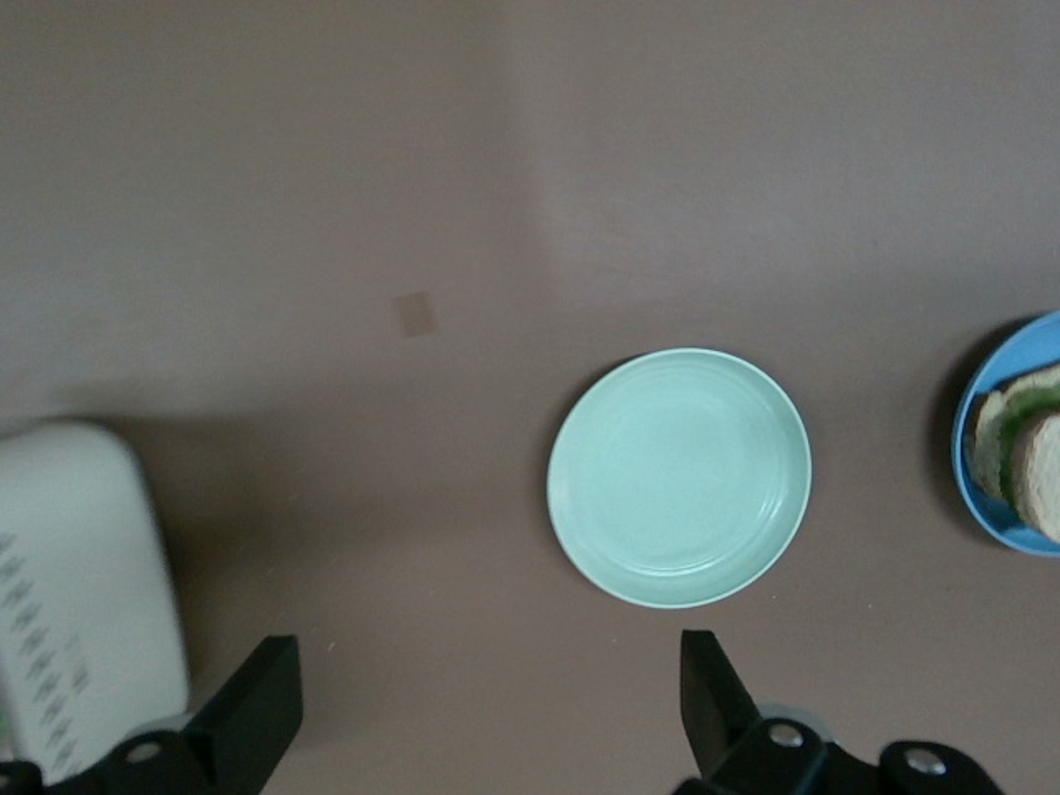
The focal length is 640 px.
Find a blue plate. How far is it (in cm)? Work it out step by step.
Pixel: (679, 467)
Endpoints: (549, 478), (810, 478)
Apparent span = 810 − 549 = 261 px
Physical span ≈ 20.1 cm
Distance from the camera = focal length × physical span / apparent span = 640 × 20.1 / 261 = 49.3 cm
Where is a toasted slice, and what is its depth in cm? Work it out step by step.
Pixel: (1035, 454)
Endpoints: (1035, 419), (1035, 529)
Apparent span = 529 − 419 = 110 px
Physical span ≈ 8.2 cm
Distance from the camera = focal length × physical span / apparent span = 640 × 8.2 / 110 = 47.7 cm
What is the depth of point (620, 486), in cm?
48.8
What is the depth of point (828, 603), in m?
0.528
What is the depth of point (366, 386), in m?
0.468
